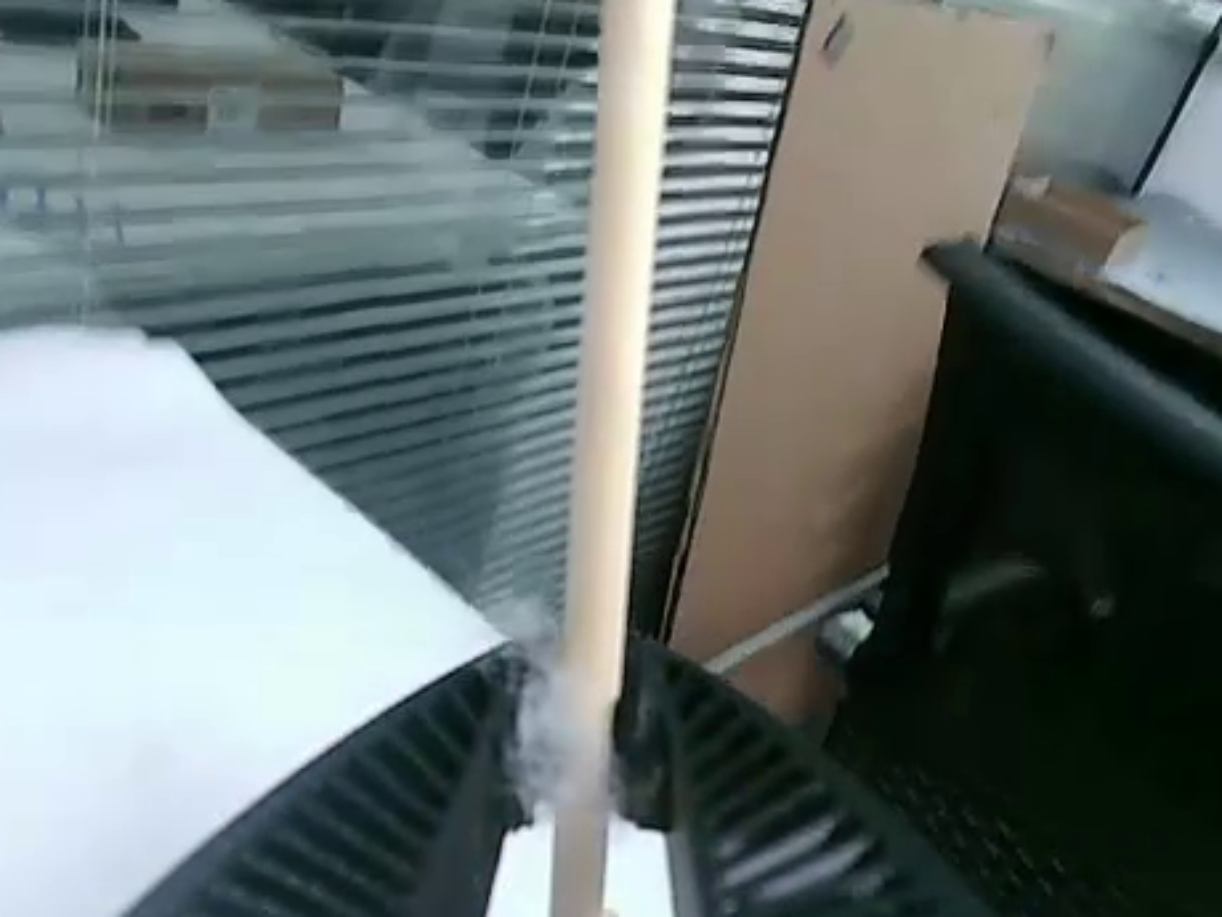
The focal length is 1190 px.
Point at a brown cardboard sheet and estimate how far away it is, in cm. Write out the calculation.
Location: (907, 104)
Edge pixels: (757, 631), (936, 5)
Span in the image = sqrt((936 - 757)^2 + (631 - 5)^2) = 651 px
Actual span: about 67.2 cm
Distance = focal length * actual span / span in the image = 1190 * 67.2 / 651 = 122.8 cm
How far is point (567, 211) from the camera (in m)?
0.956
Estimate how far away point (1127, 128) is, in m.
1.845
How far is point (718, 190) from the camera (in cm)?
108.3
